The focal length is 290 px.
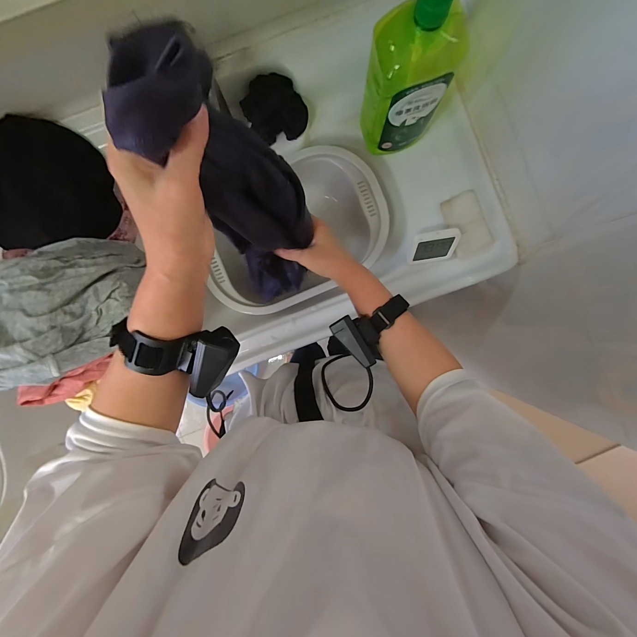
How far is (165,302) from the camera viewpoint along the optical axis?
231 millimetres

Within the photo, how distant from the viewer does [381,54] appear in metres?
0.36

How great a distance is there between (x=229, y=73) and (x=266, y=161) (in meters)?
0.34

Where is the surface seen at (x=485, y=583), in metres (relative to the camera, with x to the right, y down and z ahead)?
(0.101, 0.160, 0.173)

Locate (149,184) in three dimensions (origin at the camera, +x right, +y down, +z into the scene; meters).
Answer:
(-0.117, -0.093, 0.198)

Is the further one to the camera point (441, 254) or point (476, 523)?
point (441, 254)

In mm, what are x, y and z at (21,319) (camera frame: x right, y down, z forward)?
(-367, 1, 354)

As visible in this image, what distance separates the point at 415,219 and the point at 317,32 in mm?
330

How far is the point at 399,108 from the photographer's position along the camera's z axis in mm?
394

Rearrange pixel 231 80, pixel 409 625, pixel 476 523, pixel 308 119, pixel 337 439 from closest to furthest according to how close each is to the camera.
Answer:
pixel 409 625 → pixel 476 523 → pixel 337 439 → pixel 231 80 → pixel 308 119

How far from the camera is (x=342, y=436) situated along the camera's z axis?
0.31 m

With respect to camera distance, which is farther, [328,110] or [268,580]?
[328,110]

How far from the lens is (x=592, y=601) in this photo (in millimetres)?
146

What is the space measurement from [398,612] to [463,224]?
524mm

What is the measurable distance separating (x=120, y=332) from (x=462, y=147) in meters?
0.57

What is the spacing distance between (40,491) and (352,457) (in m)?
0.27

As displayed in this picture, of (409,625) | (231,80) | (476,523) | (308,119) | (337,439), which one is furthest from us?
(308,119)

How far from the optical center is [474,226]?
50.0 centimetres

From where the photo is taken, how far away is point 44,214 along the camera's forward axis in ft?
1.42

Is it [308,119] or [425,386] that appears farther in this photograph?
[308,119]

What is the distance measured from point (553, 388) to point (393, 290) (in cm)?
46.7

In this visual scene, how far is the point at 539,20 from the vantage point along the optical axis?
14.57 inches

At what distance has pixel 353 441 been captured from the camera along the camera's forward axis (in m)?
0.30
